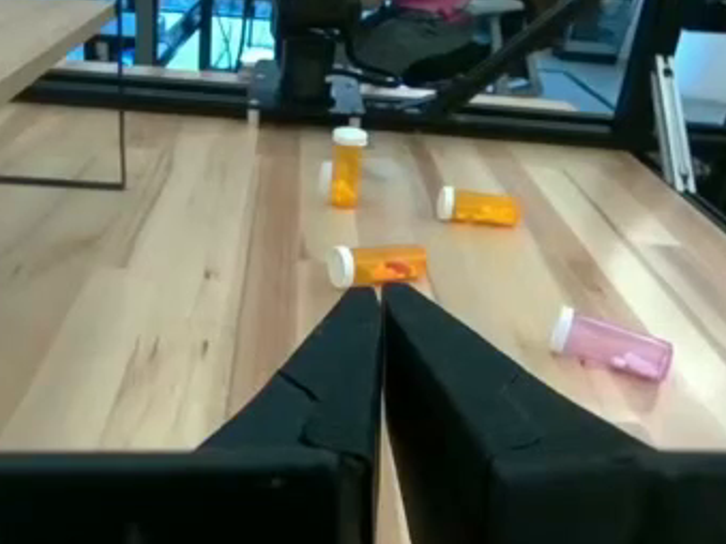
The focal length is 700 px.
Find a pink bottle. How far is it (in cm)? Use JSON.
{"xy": [590, 339], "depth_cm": 40.2}
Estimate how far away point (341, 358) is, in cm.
7.8
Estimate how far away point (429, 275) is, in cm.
48.3
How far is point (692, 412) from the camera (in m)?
0.373
